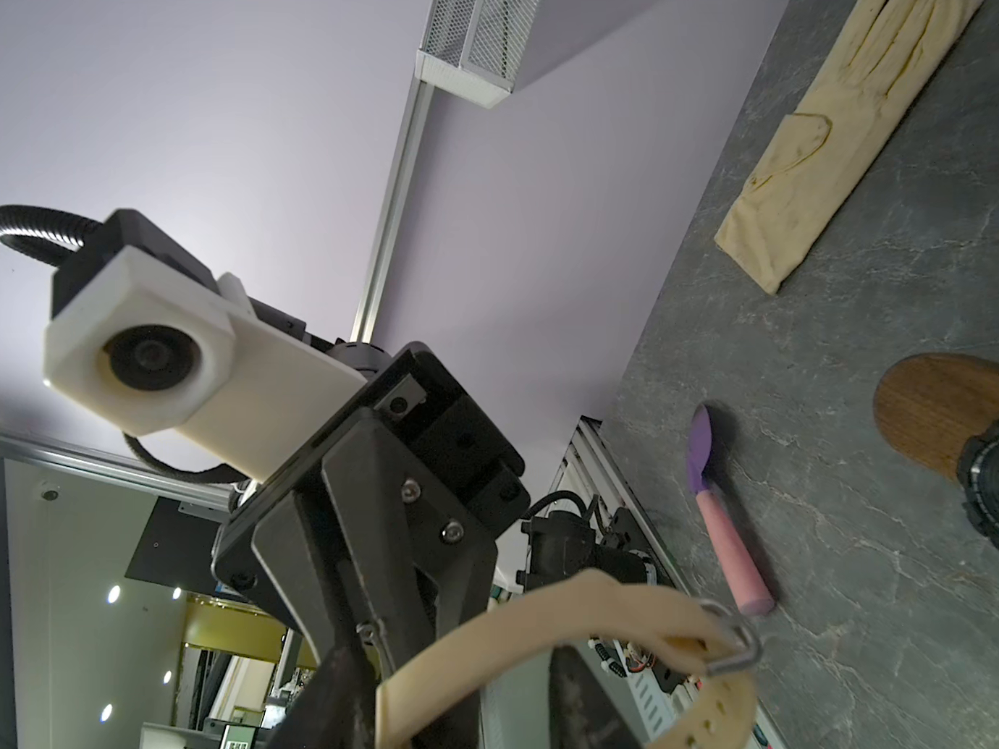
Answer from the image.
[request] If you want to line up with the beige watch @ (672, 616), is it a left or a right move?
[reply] Confirmed: right.
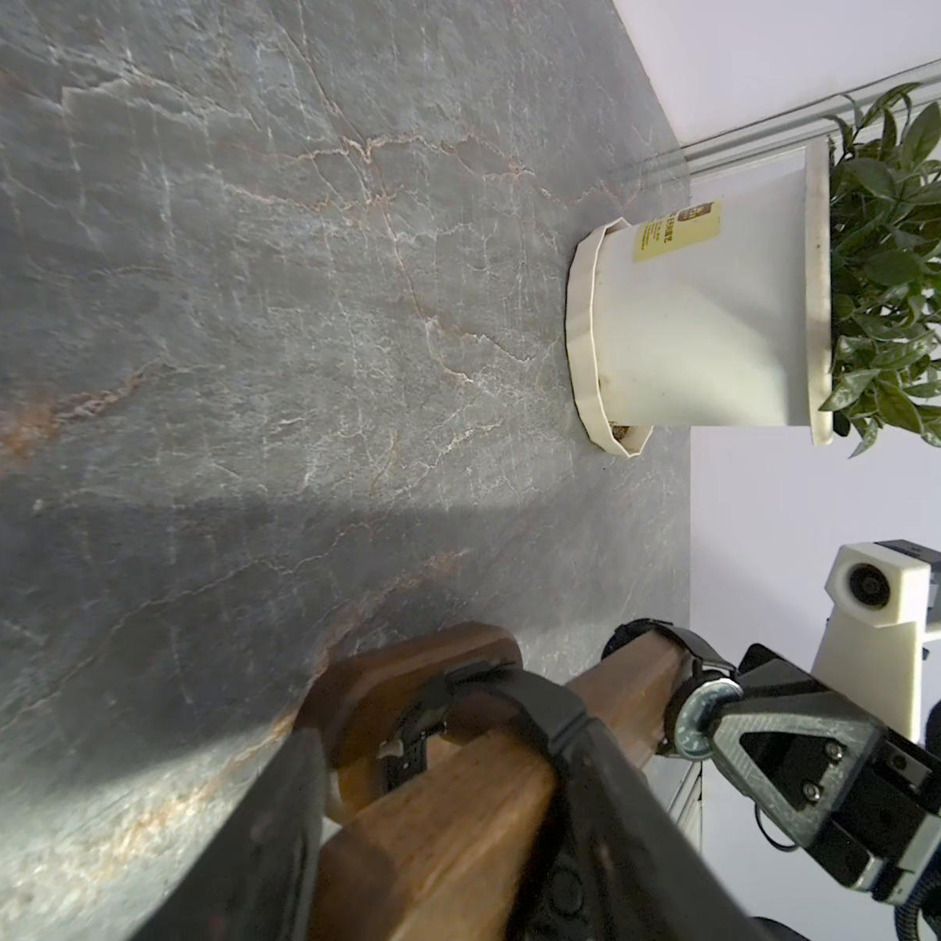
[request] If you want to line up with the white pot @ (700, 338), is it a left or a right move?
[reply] Confirmed: right.
